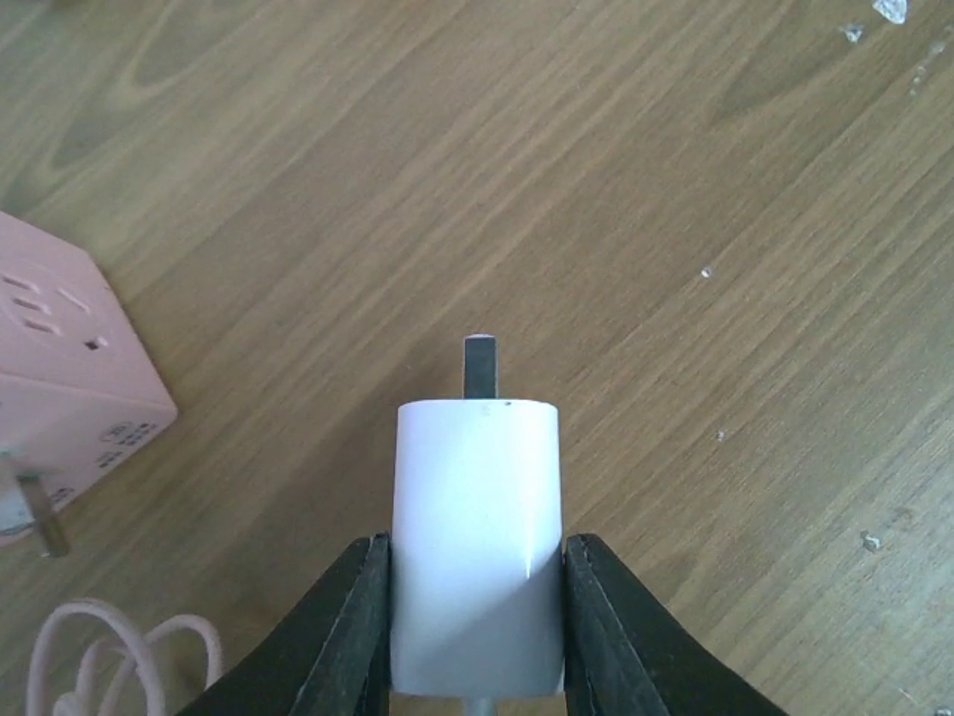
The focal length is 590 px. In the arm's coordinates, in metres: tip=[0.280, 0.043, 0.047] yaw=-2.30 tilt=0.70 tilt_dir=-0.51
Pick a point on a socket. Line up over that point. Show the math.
Socket: at (84, 396)
Going straight down, the gripper lands at: (479, 574)
Gap right in the picture: about -0.085 m
Gap up in the picture: about 0.034 m
Picture right, in the arm's axes = (cos(yaw), sin(yaw)) = (cos(-2.30), sin(-2.30)) = (-0.666, -0.746)
Picture up, in the arm's axes = (-sin(yaw), cos(yaw)) = (0.746, -0.666)
Move = gap right * picture right + gap up * picture up = -0.085 * (-0.666, -0.746) + 0.034 * (0.746, -0.666) = (0.082, 0.041) m
Target = tip + move = (0.280, 0.043) + (0.082, 0.041) = (0.362, 0.084) m
Distance to move = sqrt(0.082^2 + 0.041^2) = 0.092 m
Lined up to begin with (within 0.02 m)? 0.092 >= 0.02, so no
